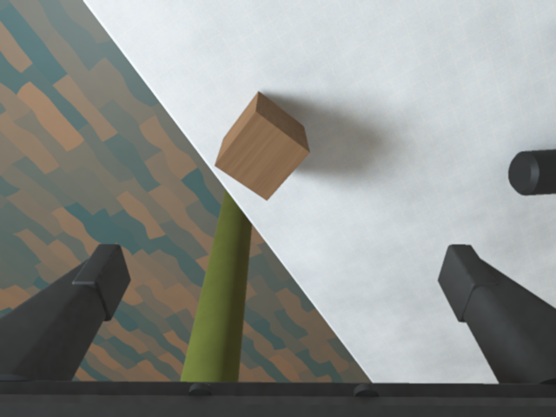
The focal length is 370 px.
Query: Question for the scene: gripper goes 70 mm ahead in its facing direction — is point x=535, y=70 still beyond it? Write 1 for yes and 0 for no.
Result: 1
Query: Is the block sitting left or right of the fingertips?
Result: Left, judging by the image.
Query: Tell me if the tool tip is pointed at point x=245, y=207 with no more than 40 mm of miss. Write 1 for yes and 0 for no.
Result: 0
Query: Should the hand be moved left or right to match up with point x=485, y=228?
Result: My answer: right.
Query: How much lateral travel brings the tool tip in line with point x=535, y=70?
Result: It comes to 156 mm to the right.
